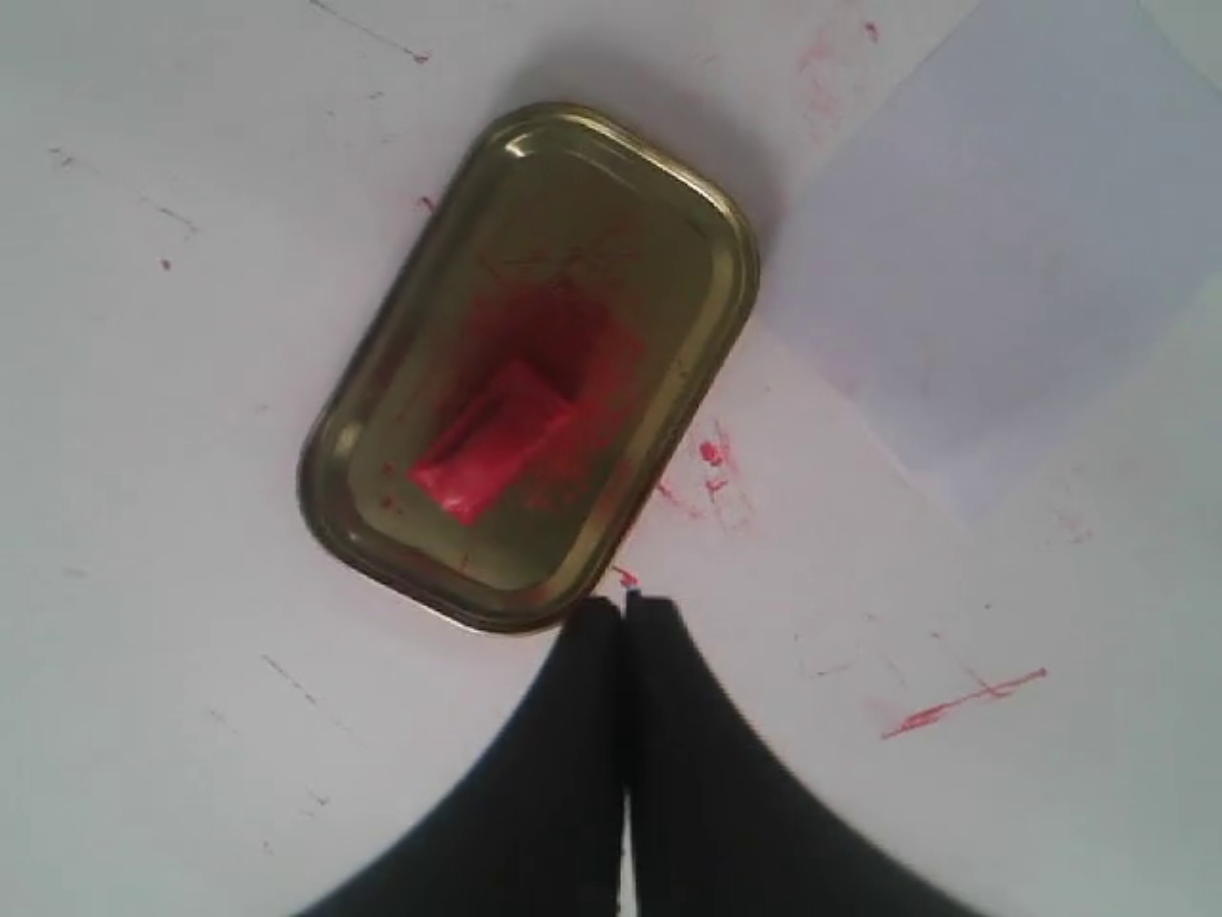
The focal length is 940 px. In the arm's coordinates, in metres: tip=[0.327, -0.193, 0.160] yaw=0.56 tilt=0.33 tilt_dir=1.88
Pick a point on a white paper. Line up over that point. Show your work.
White paper: pixel (1016, 228)
Spot straight below the gripper: (570, 511)
Error right in the picture ≈ 0.127 m
Error up in the picture ≈ 0.080 m
Picture right, in the arm's axes = (cos(yaw), sin(yaw)) = (cos(0.56), sin(0.56)) = (0.847, 0.531)
Picture up, in the arm's axes = (-sin(yaw), cos(yaw)) = (-0.531, 0.847)
Move = error right * picture right + error up * picture up = 0.127 * (0.847, 0.531) + 0.080 * (-0.531, 0.847) = (0.065, 0.135) m
Target = tip + move = (0.327, -0.193) + (0.065, 0.135) = (0.392, -0.058) m
Length of the move = sqrt(0.065^2 + 0.135^2) = 0.150 m
Lined up before moving (within 0.02 m)? 0.150 >= 0.02, so no
